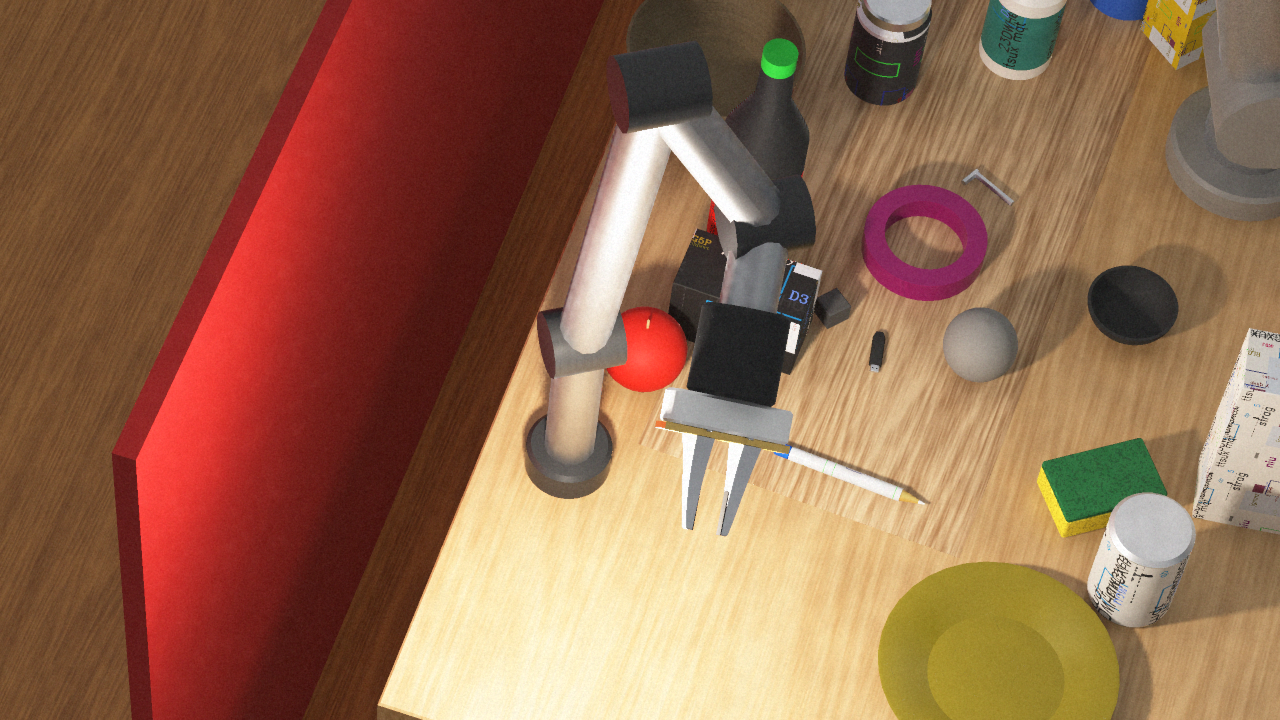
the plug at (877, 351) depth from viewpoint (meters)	3.34
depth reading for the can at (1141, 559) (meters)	3.12
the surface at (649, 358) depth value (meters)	3.25
